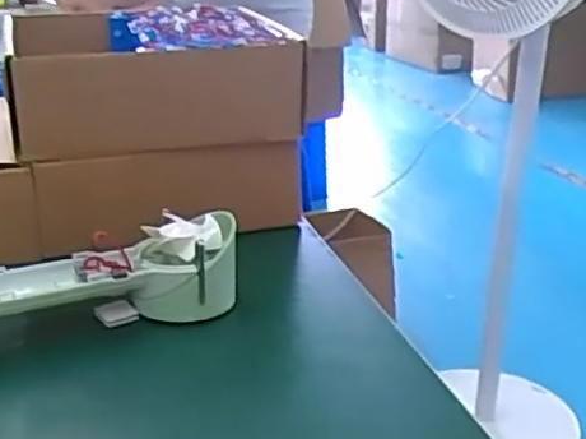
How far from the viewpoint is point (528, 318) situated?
8.552 feet

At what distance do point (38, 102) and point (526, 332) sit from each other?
7.286 feet

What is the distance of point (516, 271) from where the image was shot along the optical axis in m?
2.851

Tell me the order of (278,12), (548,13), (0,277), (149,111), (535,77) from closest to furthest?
(0,277)
(149,111)
(548,13)
(535,77)
(278,12)

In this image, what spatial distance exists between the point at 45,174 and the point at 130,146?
2.39 inches

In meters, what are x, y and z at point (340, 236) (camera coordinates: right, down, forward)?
(0.090, 0.033, 1.569)

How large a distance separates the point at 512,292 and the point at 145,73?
7.838 feet

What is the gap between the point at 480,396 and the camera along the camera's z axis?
1.799 m

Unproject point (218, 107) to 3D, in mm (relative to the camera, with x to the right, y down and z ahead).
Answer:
(-52, -77, 561)

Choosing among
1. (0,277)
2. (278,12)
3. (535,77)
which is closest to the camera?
(0,277)

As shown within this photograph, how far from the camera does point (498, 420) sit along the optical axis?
166.1cm

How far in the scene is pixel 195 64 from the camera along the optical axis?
545 mm

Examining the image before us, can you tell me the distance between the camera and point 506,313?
2.597m

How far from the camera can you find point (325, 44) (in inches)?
109.44

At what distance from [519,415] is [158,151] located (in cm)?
131.0

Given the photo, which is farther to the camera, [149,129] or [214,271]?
[149,129]

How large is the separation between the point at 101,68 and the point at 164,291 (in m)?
0.157

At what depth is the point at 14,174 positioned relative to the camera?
52.8 cm

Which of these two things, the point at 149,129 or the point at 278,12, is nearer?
the point at 149,129

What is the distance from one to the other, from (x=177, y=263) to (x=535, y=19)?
2.955 ft

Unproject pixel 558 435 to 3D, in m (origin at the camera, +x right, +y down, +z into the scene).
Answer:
(0.515, 0.421, 1.645)

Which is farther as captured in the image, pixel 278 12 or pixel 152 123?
pixel 278 12

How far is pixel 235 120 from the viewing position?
566 mm
